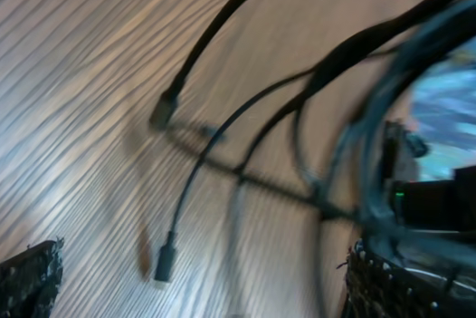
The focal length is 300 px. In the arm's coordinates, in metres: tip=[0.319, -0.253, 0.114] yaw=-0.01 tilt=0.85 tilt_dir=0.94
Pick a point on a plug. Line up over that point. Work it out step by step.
Plug: pixel (166, 108)
Spot straight below the gripper: (102, 235)
Gap right in the image ≈ 0.043 m
Gap up in the image ≈ 0.100 m
Image right, in the arm's axes = (cos(yaw), sin(yaw)) = (cos(-0.01), sin(-0.01)) = (1.000, -0.010)
Image up, in the arm's axes = (-sin(yaw), cos(yaw)) = (0.010, 1.000)
Move = gap right · image right + gap up · image up = 0.043 · (1.000, -0.010) + 0.100 · (0.010, 1.000) = (0.044, 0.100) m
New position = tip + move = (0.319, -0.253) + (0.044, 0.100) = (0.363, -0.153) m
Distance to move = √(0.044² + 0.100²) = 0.109 m
Lined up to begin with (within 0.02 m)? 0.109 ≥ 0.02, so no
